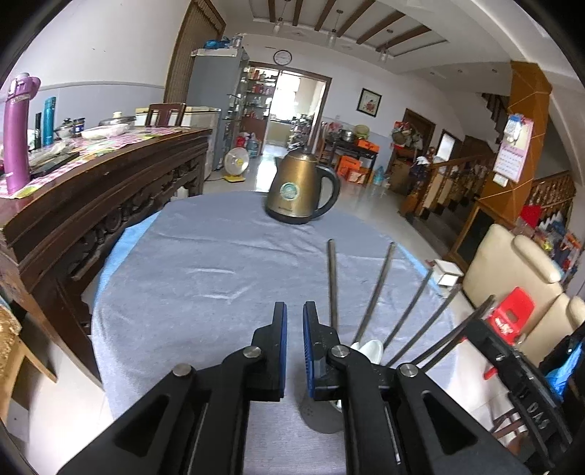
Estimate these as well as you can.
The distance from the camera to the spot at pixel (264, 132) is 417.8 cm.
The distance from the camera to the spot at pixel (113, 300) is 28.7 cm.
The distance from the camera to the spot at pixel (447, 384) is 29.4 cm.
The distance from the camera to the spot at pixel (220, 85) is 219.1 cm.
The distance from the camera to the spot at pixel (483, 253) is 142.5 cm.
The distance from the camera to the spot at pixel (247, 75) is 329.9 cm.
